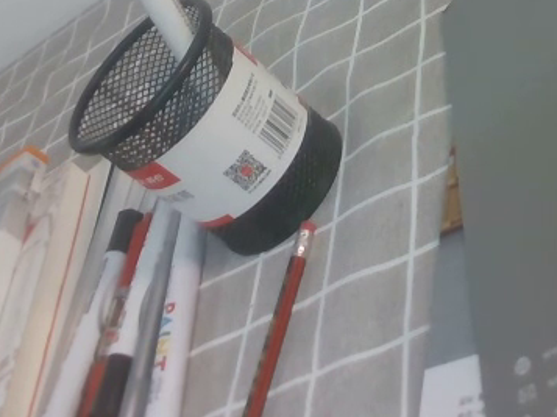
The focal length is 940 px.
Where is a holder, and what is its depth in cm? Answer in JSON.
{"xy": [216, 131], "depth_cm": 39.3}
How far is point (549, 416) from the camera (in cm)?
28.3
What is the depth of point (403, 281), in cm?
37.4
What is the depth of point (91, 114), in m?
0.424
